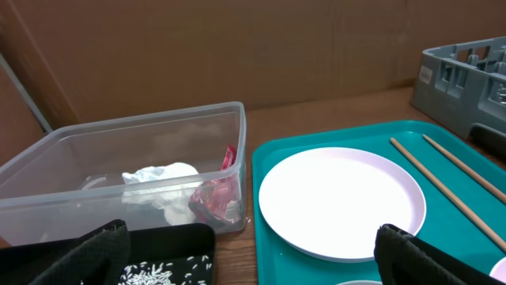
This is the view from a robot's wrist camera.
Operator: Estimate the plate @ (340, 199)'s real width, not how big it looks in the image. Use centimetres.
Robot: 18.1 centimetres
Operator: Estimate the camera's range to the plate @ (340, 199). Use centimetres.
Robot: 31.9 centimetres
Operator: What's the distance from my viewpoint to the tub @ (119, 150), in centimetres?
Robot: 43.3 centimetres
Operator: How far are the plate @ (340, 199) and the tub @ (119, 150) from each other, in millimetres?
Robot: 359 millimetres
